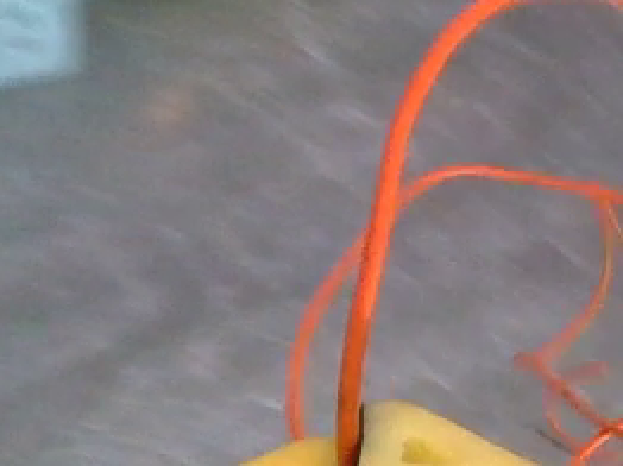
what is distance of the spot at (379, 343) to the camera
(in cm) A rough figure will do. 30 cm
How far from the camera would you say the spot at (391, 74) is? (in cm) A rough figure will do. 35 cm
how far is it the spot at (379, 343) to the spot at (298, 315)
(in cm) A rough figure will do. 3 cm
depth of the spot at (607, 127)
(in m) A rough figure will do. 0.35 m
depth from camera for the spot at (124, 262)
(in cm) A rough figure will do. 30 cm
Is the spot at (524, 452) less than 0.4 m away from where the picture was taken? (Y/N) Y
